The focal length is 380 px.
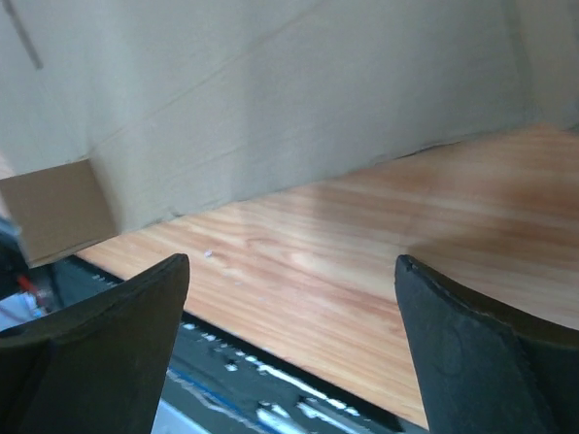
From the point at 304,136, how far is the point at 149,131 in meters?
0.102

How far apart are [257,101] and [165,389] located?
0.943 feet

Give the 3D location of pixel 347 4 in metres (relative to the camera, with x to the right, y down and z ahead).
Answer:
(0.019, -0.070, 0.123)

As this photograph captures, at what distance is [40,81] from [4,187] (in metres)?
0.081

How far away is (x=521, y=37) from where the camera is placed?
101 mm

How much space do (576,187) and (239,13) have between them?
5.20 inches

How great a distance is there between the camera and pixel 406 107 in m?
0.126

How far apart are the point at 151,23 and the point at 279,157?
8.9 cm

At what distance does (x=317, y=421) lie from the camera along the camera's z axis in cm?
23.2

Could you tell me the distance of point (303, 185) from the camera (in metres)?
0.164

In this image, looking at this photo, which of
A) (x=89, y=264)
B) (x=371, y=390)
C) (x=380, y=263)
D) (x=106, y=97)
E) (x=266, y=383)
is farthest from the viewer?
(x=89, y=264)

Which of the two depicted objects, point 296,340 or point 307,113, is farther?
point 296,340

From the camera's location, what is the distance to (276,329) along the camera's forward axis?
21.7cm

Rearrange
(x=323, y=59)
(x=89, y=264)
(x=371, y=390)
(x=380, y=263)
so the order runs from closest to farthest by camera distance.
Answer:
(x=323, y=59) < (x=380, y=263) < (x=371, y=390) < (x=89, y=264)

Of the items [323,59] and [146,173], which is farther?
[146,173]

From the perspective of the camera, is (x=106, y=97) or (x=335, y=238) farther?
(x=106, y=97)

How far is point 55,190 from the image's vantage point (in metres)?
0.243

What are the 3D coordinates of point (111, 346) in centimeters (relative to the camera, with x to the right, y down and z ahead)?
(-4.2, 3.0, 8.9)

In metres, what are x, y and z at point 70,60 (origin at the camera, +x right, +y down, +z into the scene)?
(-0.131, -0.094, 0.225)

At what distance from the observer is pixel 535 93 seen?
4.12 inches

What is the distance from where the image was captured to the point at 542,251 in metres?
0.120

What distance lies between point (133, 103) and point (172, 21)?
5.7 cm

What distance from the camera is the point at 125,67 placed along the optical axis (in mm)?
199
